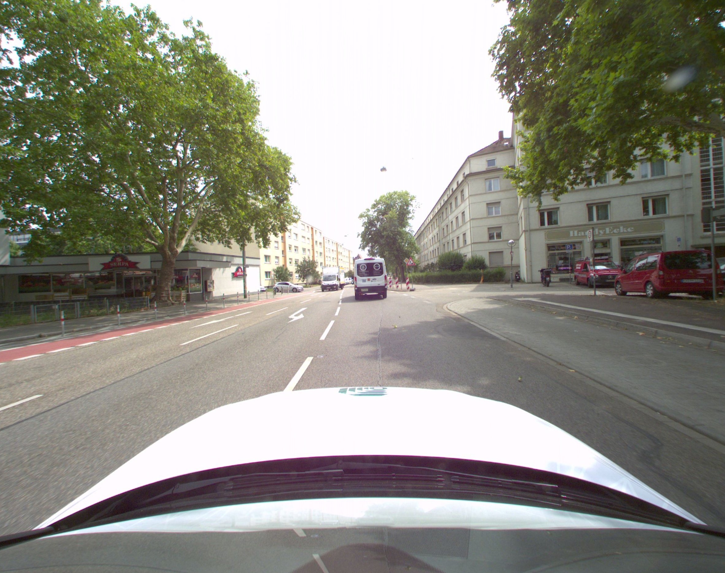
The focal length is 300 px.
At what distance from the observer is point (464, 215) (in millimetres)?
41940

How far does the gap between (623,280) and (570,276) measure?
535 inches

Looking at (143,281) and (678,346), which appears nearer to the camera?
(678,346)

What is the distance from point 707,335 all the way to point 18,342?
18285 mm

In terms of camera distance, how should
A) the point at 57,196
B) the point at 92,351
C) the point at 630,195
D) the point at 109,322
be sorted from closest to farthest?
the point at 92,351 < the point at 109,322 < the point at 57,196 < the point at 630,195

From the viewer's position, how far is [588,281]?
21.3 m

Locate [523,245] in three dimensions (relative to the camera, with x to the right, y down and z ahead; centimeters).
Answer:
(1640, -415, 3053)

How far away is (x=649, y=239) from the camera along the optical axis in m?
27.4

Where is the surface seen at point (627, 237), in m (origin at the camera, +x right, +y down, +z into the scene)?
(21.44, -3.93, 24.27)

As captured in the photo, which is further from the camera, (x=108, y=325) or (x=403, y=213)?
(x=403, y=213)

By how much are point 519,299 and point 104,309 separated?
23.0m

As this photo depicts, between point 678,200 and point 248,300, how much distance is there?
35077 mm

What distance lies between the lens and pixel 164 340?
8.00 m

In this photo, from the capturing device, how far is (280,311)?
13.7 m

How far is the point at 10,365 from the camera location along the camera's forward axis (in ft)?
20.4

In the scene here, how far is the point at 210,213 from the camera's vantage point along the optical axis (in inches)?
1145

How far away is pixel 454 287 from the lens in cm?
2626

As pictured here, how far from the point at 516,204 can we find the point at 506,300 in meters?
26.6

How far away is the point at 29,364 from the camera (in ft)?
19.9

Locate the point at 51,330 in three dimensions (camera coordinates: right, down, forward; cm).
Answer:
(-1213, 170, 1152)

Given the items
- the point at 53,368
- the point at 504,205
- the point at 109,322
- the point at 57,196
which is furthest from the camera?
the point at 504,205

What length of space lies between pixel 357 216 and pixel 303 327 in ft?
153

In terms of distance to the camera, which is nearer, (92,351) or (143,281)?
(92,351)
